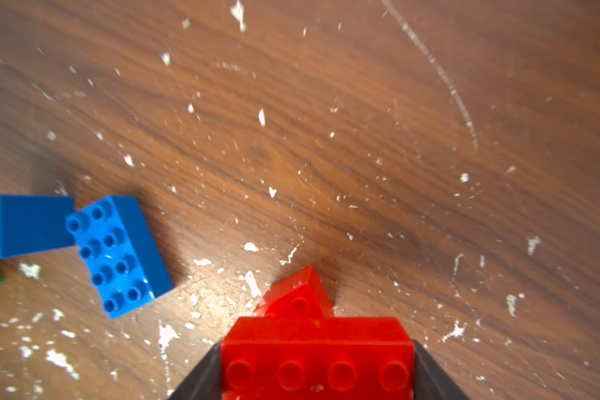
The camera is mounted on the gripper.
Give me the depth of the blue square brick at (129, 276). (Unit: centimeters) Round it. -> 15
